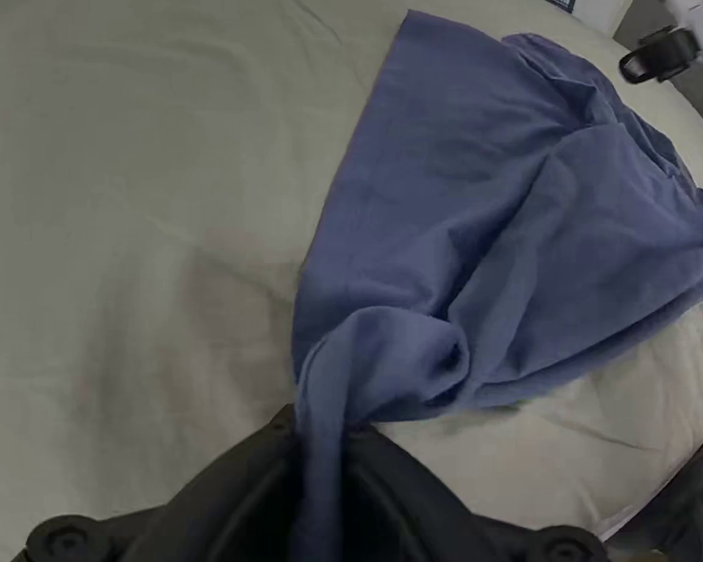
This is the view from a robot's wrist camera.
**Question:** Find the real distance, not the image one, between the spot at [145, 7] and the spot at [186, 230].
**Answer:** 323 millimeters

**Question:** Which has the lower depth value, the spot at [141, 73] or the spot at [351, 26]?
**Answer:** The spot at [141, 73]

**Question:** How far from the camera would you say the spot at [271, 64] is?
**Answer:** 218 millimeters

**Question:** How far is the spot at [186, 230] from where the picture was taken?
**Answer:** 153 millimeters

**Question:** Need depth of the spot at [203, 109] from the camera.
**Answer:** 185 millimeters

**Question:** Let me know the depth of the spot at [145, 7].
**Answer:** 250 millimeters

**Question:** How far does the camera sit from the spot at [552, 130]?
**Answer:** 237 millimeters

